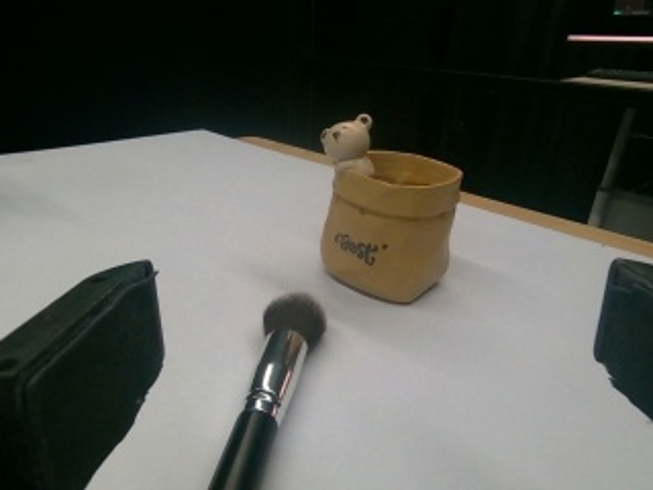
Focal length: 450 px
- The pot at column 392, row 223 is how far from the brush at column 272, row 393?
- From the brush at column 272, row 393 to the pot at column 392, row 223 it is 5 inches.
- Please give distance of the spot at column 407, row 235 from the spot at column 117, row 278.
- The direct distance between the spot at column 407, row 235 and the spot at column 117, row 278 works out to 8 inches.
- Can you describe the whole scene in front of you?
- A yellowish-tan, sack-shaped pot with a small cream bear figure on its rim stands on a white surface, and a makeup brush with a dark handle and silver collar lies nearby. My two dark gripper fingers show at the left and right edges. The background is mostly black, with part of another table or shelf at the upper right.
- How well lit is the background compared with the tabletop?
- Much darker than the tabletop
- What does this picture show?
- It shows a makeup brush and a tan pot decorated with a little bear on a white tabletop, seen between two dark gripper fingers.
